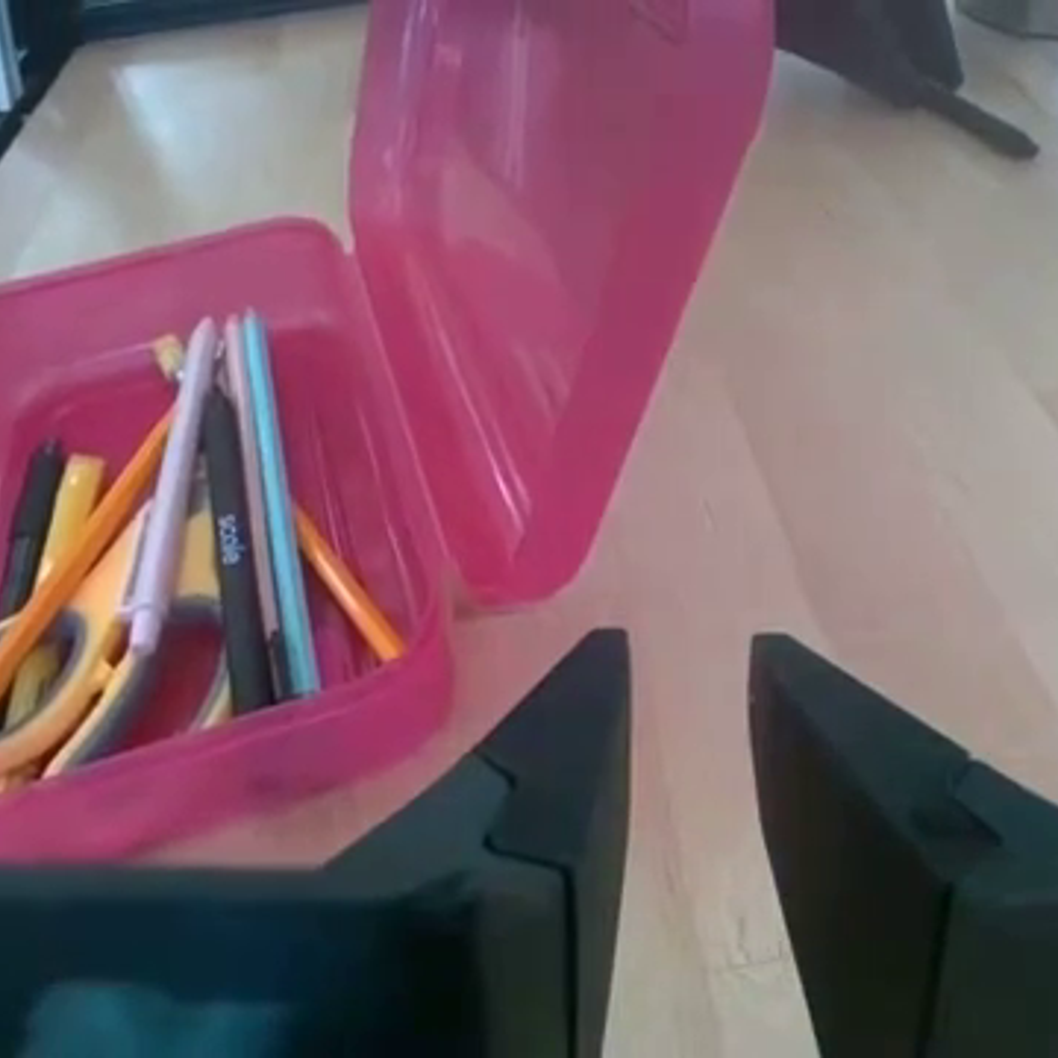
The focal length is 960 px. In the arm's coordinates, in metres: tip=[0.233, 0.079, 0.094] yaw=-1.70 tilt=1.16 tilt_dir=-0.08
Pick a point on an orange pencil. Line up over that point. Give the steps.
Orange pencil: at (345, 589)
Spot straight below the gripper: (723, 1024)
Gap right in the picture ~ -0.091 m
Gap up in the picture ~ 0.108 m
Picture right, in the arm's axes = (cos(yaw), sin(yaw)) = (cos(-1.70), sin(-1.70)) = (-0.129, -0.992)
Picture up, in the arm's axes = (-sin(yaw), cos(yaw)) = (0.992, -0.129)
Move = gap right * picture right + gap up * picture up = -0.091 * (-0.129, -0.992) + 0.108 * (0.992, -0.129) = (0.119, 0.076) m
Target = tip + move = (0.233, 0.079) + (0.119, 0.076) = (0.352, 0.155) m
Length of the move = sqrt(0.119**2 + 0.076**2) = 0.141 m
Lined up before the move (within 0.02 m)? 0.141 >= 0.02, so no
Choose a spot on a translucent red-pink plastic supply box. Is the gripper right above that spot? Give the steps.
Translucent red-pink plastic supply box: at (104, 530)
Spot straight below the gripper: (723, 1024)
Gap right in the picture ~ -0.157 m
Gap up in the picture ~ 0.122 m
Picture right, in the arm's axes = (cos(yaw), sin(yaw)) = (cos(-1.70), sin(-1.70)) = (-0.129, -0.992)
Picture up, in the arm's axes = (-sin(yaw), cos(yaw)) = (0.992, -0.129)
Move = gap right * picture right + gap up * picture up = -0.157 * (-0.129, -0.992) + 0.122 * (0.992, -0.129) = (0.141, 0.140) m
Target = tip + move = (0.233, 0.079) + (0.141, 0.140) = (0.374, 0.219) m
Length of the move = sqrt(0.141**2 + 0.140**2) = 0.199 m
Lined up (within 0.02 m)? 0.199 >= 0.02, so no
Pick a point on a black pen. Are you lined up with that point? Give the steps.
Black pen: at (227, 559)
Spot straight below the gripper: (723, 1024)
Gap right in the picture ~ -0.119 m
Gap up in the picture ~ 0.110 m
Picture right, in the arm's axes = (cos(yaw), sin(yaw)) = (cos(-1.70), sin(-1.70)) = (-0.129, -0.992)
Picture up, in the arm's axes = (-sin(yaw), cos(yaw)) = (0.992, -0.129)
Move = gap right * picture right + gap up * picture up = -0.119 * (-0.129, -0.992) + 0.110 * (0.992, -0.129) = (0.124, 0.104) m
Target = tip + move = (0.233, 0.079) + (0.124, 0.104) = (0.357, 0.183) m
Length of the move = sqrt(0.124**2 + 0.104**2) = 0.162 m
Lined up (within 0.02 m)? 0.162 >= 0.02, so no
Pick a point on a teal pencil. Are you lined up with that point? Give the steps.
Teal pencil: at (274, 483)
Spot straight below the gripper: (723, 1024)
Gap right in the picture ~ -0.115 m
Gap up in the picture ~ 0.142 m
Picture right, in the arm's axes = (cos(yaw), sin(yaw)) = (cos(-1.70), sin(-1.70)) = (-0.129, -0.992)
Picture up, in the arm's axes = (-sin(yaw), cos(yaw)) = (0.992, -0.129)
Move = gap right * picture right + gap up * picture up = -0.115 * (-0.129, -0.992) + 0.142 * (0.992, -0.129) = (0.156, 0.096) m
Target = tip + move = (0.233, 0.079) + (0.156, 0.096) = (0.389, 0.175) m
Length of the move = sqrt(0.156**2 + 0.096**2) = 0.183 m
Lined up (within 0.02 m)? 0.183 >= 0.02, so no
